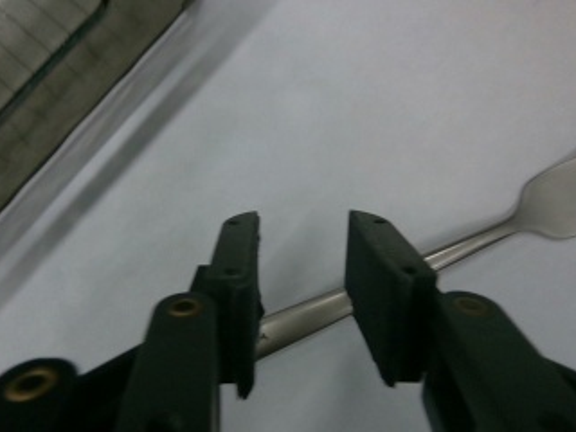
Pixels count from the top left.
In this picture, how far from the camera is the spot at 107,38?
12.2 centimeters
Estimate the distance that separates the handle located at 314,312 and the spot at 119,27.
11.2 centimeters
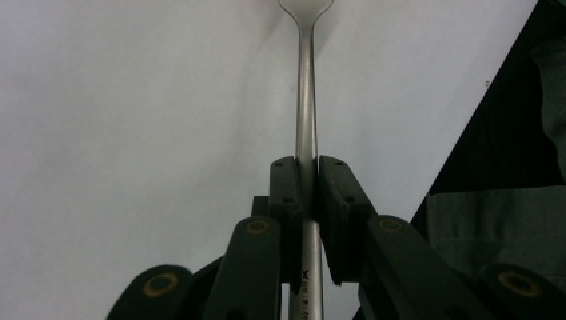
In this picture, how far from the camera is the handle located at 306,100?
9.2 centimeters
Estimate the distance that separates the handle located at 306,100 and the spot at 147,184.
8.1 centimeters
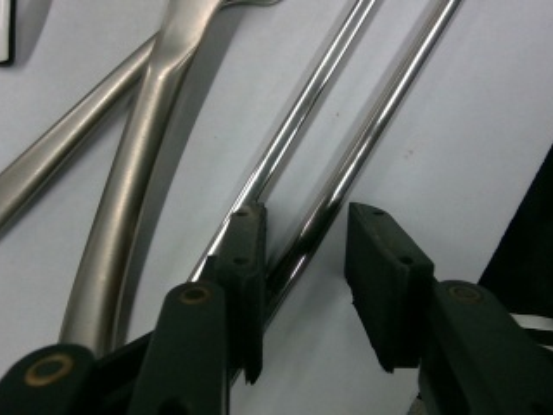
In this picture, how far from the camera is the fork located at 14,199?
11.0 centimeters
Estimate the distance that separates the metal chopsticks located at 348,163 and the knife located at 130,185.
6.1 centimeters
